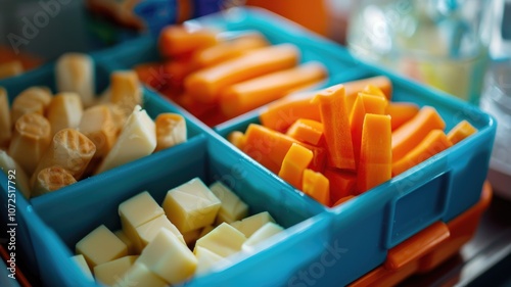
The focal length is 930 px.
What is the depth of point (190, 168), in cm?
40.7
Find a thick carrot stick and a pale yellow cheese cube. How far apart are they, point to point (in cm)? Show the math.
Thick carrot stick: at (311, 110), depth ~ 41.3 cm
Pale yellow cheese cube: at (132, 141), depth ~ 38.8 cm
Difference in the image plane ~ 7.8 cm
Depth difference = 41.3 - 38.8 = 2.5 cm
Total distance = sqrt(difference in the image plane**2 + depth difference**2) = sqrt(7.8**2 + 2.5**2) = 8.2 cm
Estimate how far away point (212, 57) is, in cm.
49.0
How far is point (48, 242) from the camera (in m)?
0.343
